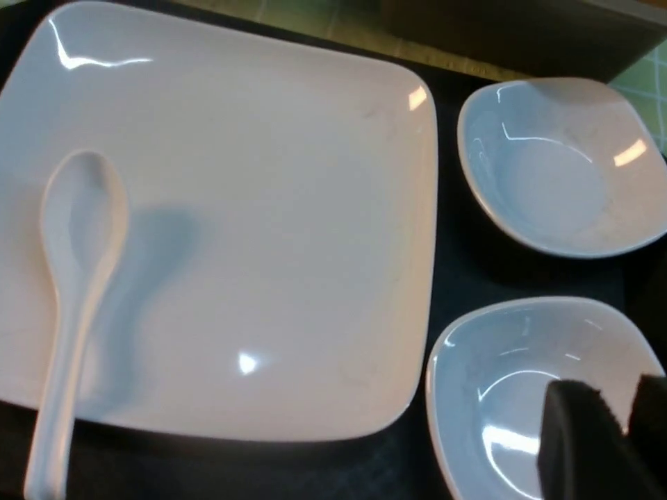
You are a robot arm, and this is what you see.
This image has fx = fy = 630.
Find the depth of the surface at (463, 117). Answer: 37.9 cm
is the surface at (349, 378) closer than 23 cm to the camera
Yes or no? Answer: No
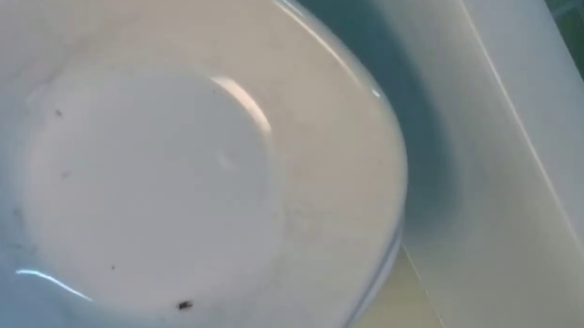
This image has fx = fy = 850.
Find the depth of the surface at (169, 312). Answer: 23.8 cm
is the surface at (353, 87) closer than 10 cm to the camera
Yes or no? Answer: No
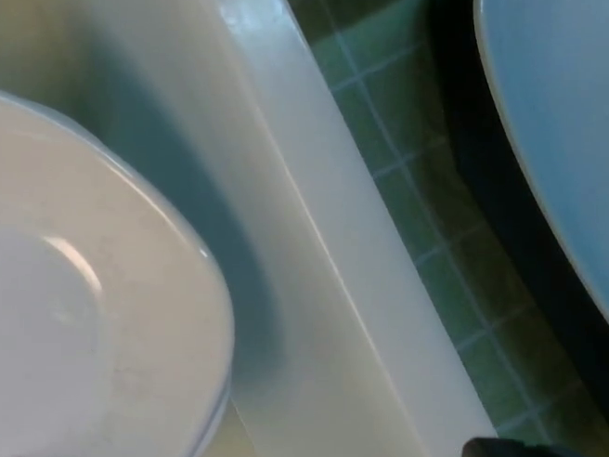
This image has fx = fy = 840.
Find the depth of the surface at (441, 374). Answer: 20.3 cm
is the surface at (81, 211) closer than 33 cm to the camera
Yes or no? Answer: Yes
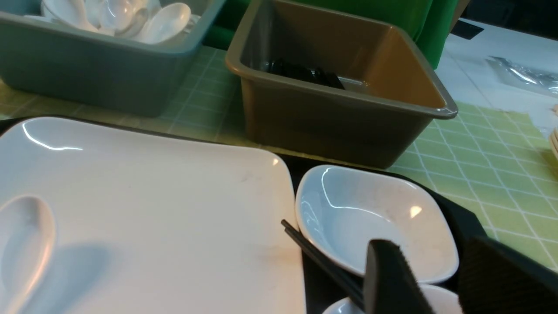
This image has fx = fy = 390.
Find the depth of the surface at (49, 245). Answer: 26.3 cm
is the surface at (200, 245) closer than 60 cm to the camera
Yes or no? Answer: Yes
